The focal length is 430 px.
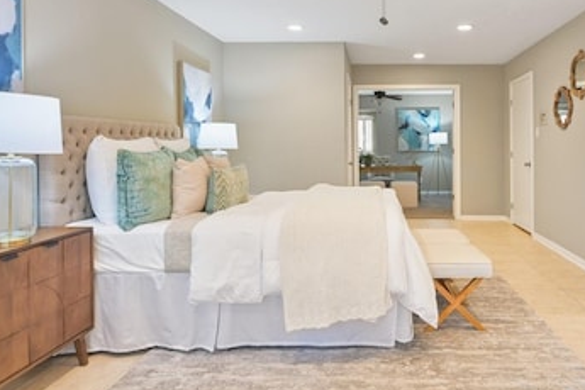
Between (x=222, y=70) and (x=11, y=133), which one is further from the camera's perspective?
(x=222, y=70)

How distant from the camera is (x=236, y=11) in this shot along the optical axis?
13.0ft

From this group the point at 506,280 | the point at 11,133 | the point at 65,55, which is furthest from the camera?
the point at 506,280

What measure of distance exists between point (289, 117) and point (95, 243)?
298cm

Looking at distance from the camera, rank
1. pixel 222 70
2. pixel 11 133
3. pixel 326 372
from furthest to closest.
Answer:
pixel 222 70, pixel 326 372, pixel 11 133

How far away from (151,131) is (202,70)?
124 cm

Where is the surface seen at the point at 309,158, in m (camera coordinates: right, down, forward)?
(0.24, -0.47, 5.27)

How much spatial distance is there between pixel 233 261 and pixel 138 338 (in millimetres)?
744

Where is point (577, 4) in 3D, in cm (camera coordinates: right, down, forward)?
(250, -167, 322)

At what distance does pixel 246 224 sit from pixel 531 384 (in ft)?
5.51

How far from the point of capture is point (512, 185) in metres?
5.87

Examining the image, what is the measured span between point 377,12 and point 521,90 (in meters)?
2.80

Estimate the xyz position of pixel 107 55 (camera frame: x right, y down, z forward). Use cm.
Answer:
(-127, -102, 327)

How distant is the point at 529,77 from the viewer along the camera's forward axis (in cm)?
493

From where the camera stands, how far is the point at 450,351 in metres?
2.46

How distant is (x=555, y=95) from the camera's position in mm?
4185

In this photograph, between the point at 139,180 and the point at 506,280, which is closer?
the point at 139,180

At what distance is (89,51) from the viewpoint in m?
3.07

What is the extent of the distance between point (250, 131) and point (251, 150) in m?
0.23

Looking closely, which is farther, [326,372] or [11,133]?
[326,372]

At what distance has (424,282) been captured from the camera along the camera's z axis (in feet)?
7.85

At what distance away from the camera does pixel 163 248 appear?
2672 millimetres

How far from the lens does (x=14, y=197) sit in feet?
8.36
